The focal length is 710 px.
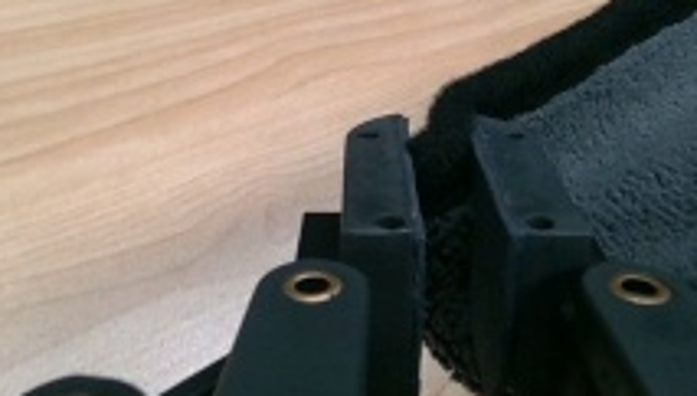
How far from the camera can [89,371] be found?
184mm

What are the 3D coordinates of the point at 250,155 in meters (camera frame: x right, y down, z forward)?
(-0.032, -0.014, 0.236)

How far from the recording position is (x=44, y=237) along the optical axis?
0.201 metres

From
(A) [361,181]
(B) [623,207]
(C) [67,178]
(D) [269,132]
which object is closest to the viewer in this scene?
(A) [361,181]

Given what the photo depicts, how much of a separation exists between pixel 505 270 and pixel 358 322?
0.020 meters

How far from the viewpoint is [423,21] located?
11.83 inches

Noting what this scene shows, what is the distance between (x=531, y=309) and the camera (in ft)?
0.255

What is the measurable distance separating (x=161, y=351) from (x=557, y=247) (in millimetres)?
141

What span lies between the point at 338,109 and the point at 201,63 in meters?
0.052

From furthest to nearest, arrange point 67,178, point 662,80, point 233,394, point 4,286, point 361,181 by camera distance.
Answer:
point 67,178, point 4,286, point 662,80, point 361,181, point 233,394

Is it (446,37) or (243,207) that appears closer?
(243,207)

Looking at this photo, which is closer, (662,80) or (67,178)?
(662,80)

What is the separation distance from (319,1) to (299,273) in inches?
9.25

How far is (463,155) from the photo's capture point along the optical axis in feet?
0.329

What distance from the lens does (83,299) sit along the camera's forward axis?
194mm

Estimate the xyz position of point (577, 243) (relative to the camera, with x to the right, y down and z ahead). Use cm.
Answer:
(2.4, 0.5, 7.5)

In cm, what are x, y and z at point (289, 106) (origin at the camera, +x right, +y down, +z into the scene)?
(-2.1, -3.3, 25.3)

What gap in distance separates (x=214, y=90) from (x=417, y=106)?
76mm

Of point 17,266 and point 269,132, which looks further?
point 269,132

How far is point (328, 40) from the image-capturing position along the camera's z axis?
0.914 feet

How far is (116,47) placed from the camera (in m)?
0.248

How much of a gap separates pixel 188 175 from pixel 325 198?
1.75 inches

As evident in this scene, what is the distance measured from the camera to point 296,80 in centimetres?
26.1
